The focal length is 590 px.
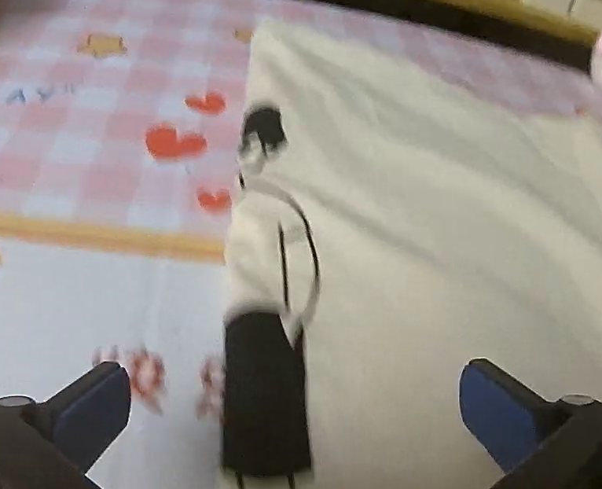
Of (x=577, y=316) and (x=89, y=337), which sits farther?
(x=577, y=316)

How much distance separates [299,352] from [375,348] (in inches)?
1.13

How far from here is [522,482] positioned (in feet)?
0.24

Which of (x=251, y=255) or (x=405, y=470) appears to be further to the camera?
(x=251, y=255)

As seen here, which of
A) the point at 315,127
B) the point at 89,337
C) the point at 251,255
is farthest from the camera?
the point at 315,127

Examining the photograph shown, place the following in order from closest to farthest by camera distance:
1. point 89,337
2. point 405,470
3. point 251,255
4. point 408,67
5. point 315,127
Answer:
1. point 405,470
2. point 89,337
3. point 251,255
4. point 315,127
5. point 408,67

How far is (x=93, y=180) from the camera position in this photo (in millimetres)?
275

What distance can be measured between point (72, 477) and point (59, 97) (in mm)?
299

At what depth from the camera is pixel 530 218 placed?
283mm

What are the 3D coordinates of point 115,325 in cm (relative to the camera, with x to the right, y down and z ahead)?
(-7.1, 3.2, 21.9)

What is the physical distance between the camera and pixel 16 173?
268 mm

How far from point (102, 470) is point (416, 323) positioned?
12.8 centimetres

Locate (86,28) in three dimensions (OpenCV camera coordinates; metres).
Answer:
(-0.156, -0.156, 0.390)

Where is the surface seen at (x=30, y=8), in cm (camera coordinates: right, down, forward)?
(-21.2, -18.4, 40.1)

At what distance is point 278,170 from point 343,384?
0.11m

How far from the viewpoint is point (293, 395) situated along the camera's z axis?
19.5 centimetres

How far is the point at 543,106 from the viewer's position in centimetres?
45.3

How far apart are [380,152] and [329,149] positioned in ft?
0.09

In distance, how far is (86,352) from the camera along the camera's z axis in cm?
20.8

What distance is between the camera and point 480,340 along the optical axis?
0.22 m

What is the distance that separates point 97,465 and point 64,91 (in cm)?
23.5

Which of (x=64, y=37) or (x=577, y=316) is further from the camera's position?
(x=64, y=37)

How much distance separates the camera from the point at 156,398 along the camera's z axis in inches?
7.93
